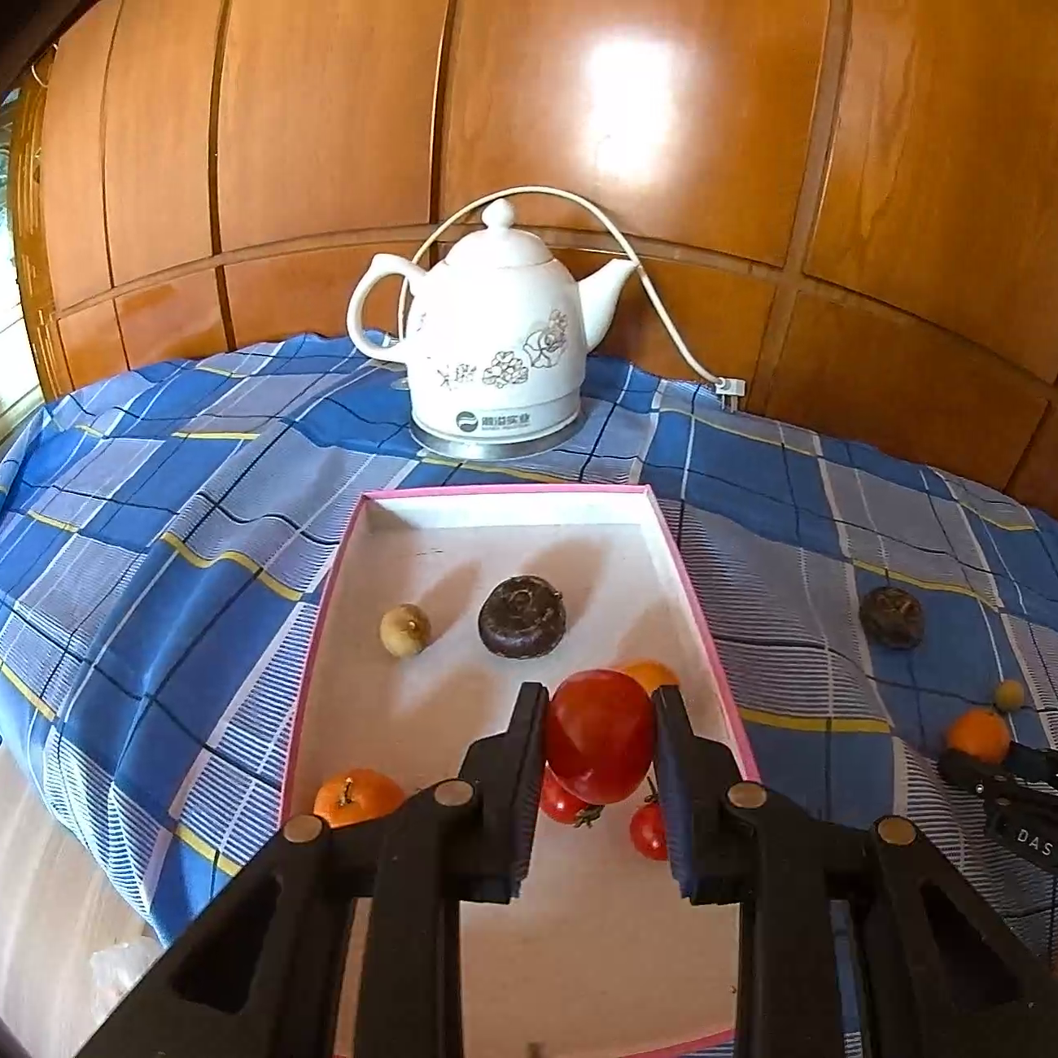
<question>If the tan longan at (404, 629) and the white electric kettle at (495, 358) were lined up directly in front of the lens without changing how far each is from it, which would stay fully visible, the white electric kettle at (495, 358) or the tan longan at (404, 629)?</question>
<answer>the tan longan</answer>
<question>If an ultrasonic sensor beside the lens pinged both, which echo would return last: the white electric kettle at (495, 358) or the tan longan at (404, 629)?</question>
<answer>the white electric kettle</answer>
